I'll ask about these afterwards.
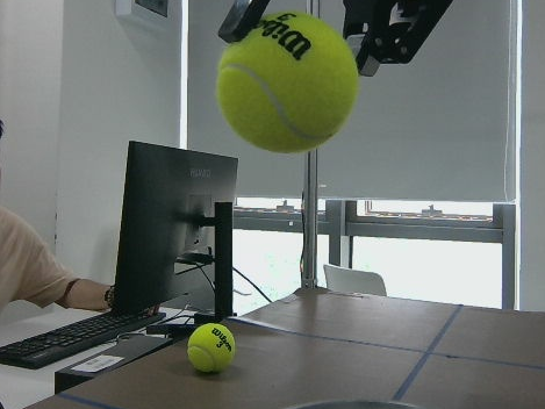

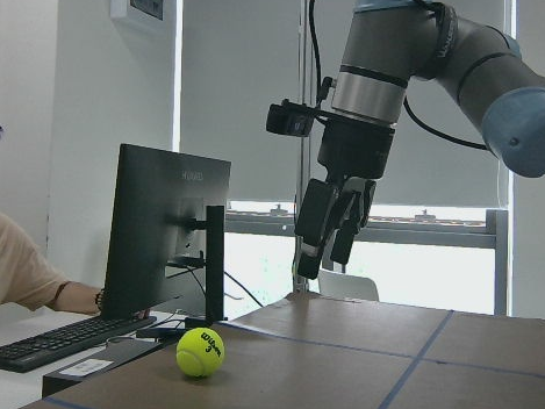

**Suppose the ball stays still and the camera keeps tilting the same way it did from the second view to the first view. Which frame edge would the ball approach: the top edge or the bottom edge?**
The top edge.

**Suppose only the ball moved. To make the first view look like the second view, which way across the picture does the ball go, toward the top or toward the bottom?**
Toward the bottom.

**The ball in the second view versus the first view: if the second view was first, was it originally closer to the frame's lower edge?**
Yes.

